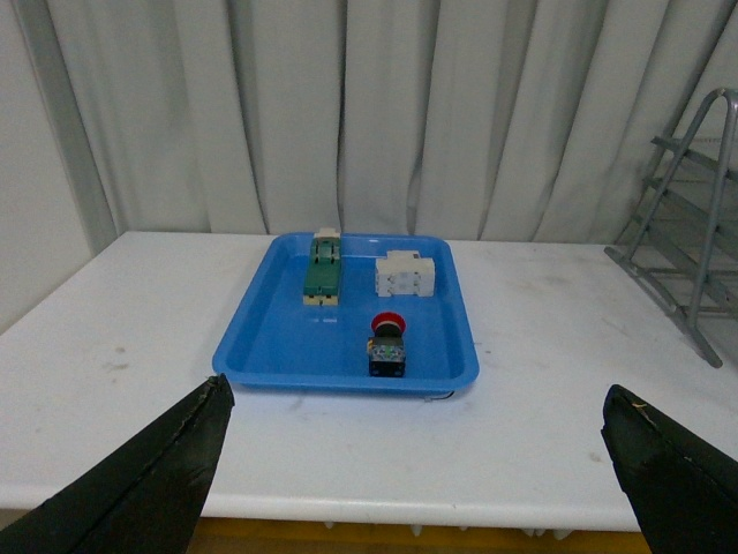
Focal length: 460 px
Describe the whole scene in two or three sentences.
A shallow blue tray holding three small parts sits on a white tabletop: a green block-shaped part, a white module and a dark part with a red round top. Pale curtains hang behind the table, and a grey metal rack stands at the right edge. Two dark gripper fingers reach in from the bottom corners.

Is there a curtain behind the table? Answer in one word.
Yes

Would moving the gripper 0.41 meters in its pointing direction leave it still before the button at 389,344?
No

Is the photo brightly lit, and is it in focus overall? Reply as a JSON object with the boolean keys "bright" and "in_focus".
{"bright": true, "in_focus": true}

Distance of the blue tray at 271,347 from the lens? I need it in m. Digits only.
0.517

